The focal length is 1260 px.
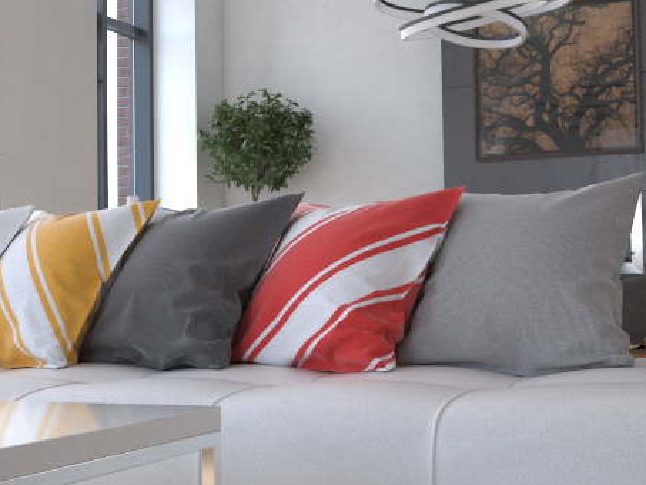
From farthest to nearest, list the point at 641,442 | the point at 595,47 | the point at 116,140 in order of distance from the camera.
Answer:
the point at 116,140 > the point at 595,47 > the point at 641,442

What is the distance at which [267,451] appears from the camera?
2101 mm

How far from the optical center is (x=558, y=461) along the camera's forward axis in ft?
6.31

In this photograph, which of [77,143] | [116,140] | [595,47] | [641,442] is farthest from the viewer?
[116,140]

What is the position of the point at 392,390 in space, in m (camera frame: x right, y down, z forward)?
(0.12, 0.25, 2.19)

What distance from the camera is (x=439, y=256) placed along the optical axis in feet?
9.18

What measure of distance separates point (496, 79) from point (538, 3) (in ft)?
5.74

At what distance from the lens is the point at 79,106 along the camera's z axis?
24.5 ft

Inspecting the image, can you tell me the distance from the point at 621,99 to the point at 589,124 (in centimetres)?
24

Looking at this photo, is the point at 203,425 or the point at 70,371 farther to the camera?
the point at 70,371

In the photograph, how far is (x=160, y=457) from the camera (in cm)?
157

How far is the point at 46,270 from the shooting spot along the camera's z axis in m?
3.02

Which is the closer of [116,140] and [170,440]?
[170,440]

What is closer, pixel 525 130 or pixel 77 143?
pixel 77 143

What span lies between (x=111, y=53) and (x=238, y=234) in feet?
19.9

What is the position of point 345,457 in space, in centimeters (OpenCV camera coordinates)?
(4, 35, 205)

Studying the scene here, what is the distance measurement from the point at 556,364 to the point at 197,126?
21.3 ft

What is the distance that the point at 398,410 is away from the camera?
6.78 ft

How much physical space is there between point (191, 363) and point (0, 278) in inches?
24.0

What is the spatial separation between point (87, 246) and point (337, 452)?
120 cm

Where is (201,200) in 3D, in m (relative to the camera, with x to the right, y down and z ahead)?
(-0.86, -0.30, 8.90)

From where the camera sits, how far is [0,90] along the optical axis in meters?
6.74

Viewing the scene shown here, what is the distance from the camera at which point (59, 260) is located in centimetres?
303
